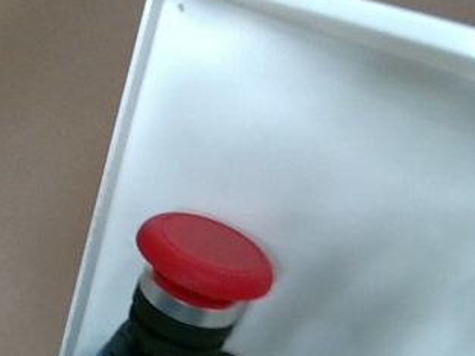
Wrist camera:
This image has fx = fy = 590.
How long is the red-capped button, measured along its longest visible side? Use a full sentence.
Judging from the image, the red-capped button is about 38 mm long.
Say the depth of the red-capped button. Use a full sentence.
The estimated depth of the red-capped button from the camera is 152 mm.
